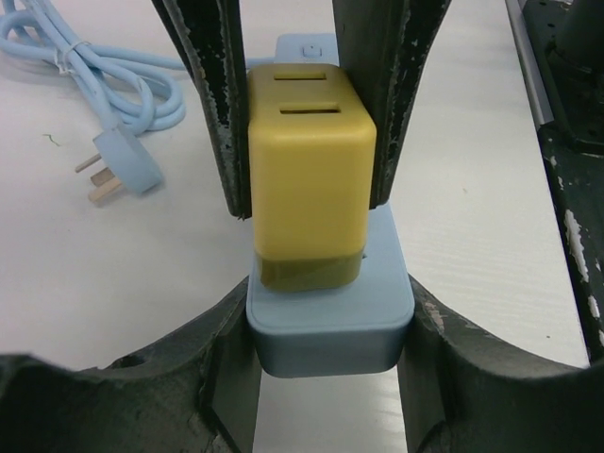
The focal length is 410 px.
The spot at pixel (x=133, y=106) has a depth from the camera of 10 inches.
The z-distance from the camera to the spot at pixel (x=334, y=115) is 3 inches.
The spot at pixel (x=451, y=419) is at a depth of 3 inches.
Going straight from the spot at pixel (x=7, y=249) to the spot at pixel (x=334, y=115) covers 8 inches.
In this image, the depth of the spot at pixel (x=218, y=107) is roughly 3 inches.
